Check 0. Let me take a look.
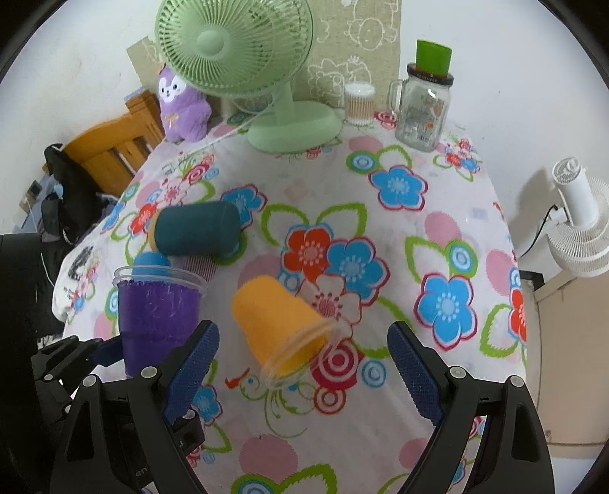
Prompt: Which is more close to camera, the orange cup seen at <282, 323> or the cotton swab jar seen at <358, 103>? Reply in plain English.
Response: Looking at the orange cup seen at <282, 323> and the cotton swab jar seen at <358, 103>, the camera sits closer to the orange cup.

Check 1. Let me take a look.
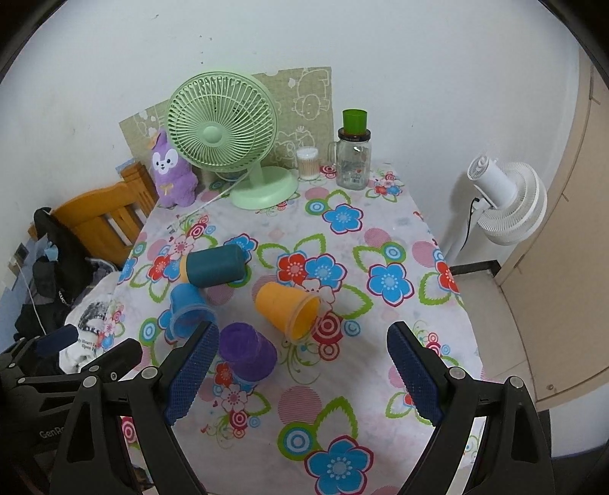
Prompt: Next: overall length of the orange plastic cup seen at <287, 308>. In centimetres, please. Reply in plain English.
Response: Tip to tip, the orange plastic cup seen at <287, 308> measures about 9.6 cm.

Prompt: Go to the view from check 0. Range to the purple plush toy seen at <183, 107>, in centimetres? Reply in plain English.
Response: Seen from the camera, the purple plush toy seen at <183, 107> lies at a depth of 35.8 cm.

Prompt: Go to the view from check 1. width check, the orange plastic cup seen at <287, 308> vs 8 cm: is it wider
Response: nope

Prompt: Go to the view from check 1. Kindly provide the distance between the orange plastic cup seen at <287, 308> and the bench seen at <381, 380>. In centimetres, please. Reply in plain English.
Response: The distance separating the orange plastic cup seen at <287, 308> and the bench seen at <381, 380> is roughly 16.5 cm.

